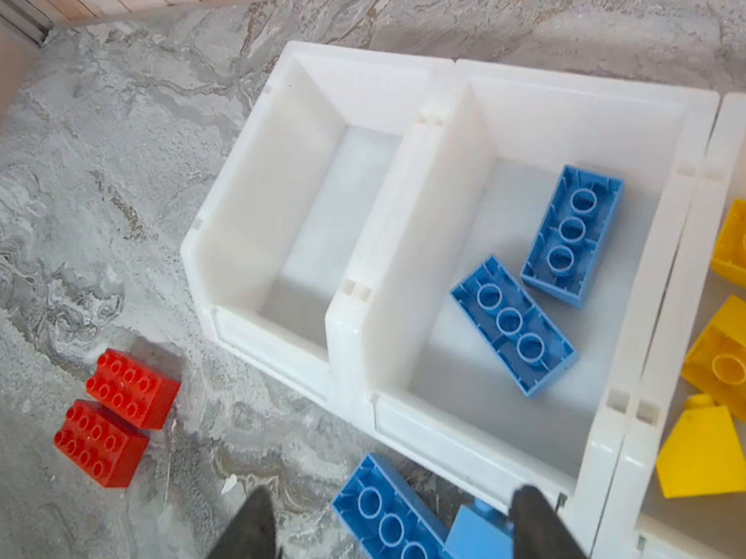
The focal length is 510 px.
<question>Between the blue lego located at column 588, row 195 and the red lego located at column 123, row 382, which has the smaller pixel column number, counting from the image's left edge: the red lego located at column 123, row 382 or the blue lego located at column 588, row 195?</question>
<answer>the red lego</answer>
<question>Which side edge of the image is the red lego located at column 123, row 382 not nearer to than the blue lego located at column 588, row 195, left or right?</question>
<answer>right</answer>
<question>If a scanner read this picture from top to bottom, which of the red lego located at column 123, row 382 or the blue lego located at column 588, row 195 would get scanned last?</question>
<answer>the red lego</answer>
